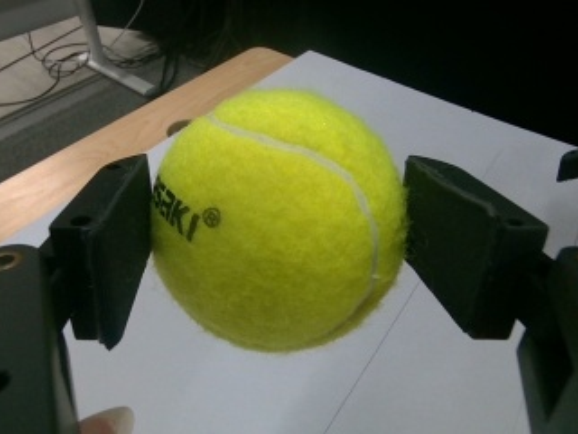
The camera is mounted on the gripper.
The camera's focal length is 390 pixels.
The ball at column 279, row 217 sits 68 millimetres from the camera.
Pixel column 488, row 275 appears at a camera distance of 65 millimetres.
Measured from the camera, pixel column 129, row 53 is 1960 millimetres away.
Pixel column 425, row 60 is at a depth of 1073 millimetres.
Measured from the camera, pixel column 0, row 170 is 1310 millimetres away.
Relative to the camera, pixel column 44, row 37 sits at a depth of 2042 millimetres.
